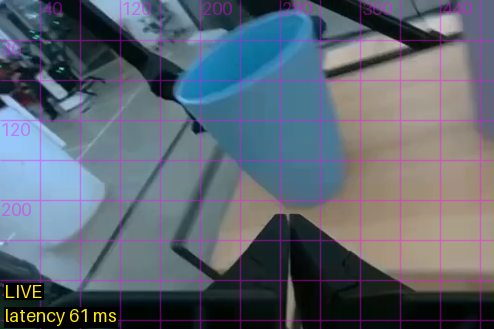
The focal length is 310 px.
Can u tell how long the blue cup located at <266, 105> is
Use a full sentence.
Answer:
The object referred to as the blue cup located at <266, 105> is roughly 11.7 centimetres long.
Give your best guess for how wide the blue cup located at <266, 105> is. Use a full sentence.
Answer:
Edge to edge, the blue cup located at <266, 105> spans 6.8 centimetres.
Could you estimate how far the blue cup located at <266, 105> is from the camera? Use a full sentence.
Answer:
From where the picture was taken, the blue cup located at <266, 105> is about 14.8 centimetres away.
